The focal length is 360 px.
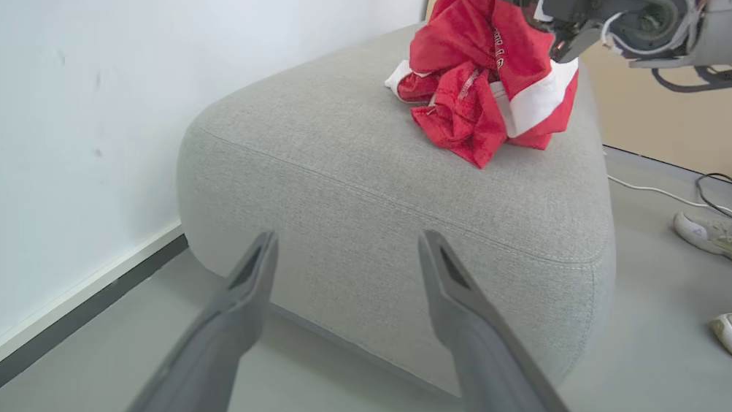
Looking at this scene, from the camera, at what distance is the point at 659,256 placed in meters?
0.867

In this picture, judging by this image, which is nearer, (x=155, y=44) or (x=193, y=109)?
(x=155, y=44)

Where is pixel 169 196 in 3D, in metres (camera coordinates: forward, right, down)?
(0.608, -0.345, -0.018)

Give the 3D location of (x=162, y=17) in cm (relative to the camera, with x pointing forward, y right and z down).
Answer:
(49.9, -29.0, -27.2)

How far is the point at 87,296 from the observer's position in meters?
0.496

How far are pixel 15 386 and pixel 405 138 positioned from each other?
614 mm

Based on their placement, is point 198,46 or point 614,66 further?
point 614,66

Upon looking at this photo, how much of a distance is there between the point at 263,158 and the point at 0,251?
34.6 centimetres

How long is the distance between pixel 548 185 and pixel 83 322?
0.679 meters

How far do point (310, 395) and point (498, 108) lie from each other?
452mm

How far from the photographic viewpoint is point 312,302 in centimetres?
43.8

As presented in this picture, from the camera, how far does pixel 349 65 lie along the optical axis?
588mm

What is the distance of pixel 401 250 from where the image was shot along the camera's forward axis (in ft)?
1.192

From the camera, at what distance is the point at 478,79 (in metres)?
0.390

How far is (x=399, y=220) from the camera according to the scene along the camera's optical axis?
36.3 cm

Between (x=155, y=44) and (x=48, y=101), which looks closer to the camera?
(x=48, y=101)

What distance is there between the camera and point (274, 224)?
1.334ft
